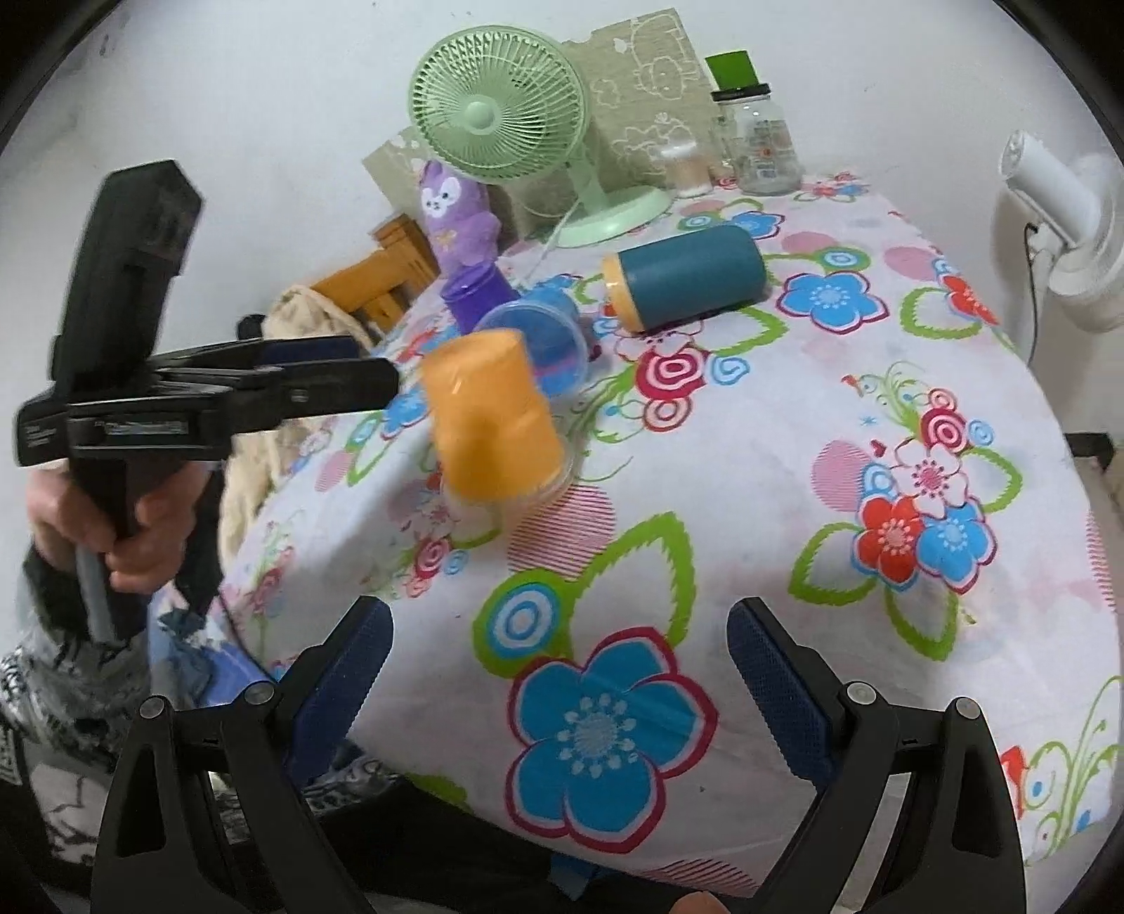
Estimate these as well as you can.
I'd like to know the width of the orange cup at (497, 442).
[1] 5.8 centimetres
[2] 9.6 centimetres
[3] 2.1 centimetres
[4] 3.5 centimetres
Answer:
[1] 5.8 centimetres
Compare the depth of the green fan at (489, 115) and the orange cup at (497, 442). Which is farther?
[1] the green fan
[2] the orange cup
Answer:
[1] the green fan
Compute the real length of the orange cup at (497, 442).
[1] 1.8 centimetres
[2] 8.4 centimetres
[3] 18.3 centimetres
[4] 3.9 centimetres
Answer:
[2] 8.4 centimetres
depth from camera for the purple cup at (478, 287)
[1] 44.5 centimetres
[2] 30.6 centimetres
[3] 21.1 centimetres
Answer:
[2] 30.6 centimetres
